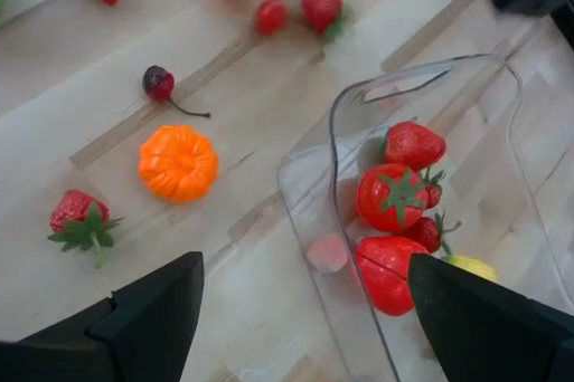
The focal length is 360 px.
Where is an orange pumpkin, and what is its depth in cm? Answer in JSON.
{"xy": [178, 155], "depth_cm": 23.1}
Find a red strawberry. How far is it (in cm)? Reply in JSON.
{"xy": [414, 146], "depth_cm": 29.7}
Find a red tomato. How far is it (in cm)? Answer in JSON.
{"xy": [392, 196], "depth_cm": 27.2}
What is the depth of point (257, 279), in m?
0.276
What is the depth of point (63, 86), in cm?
24.5
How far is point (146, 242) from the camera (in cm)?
25.1
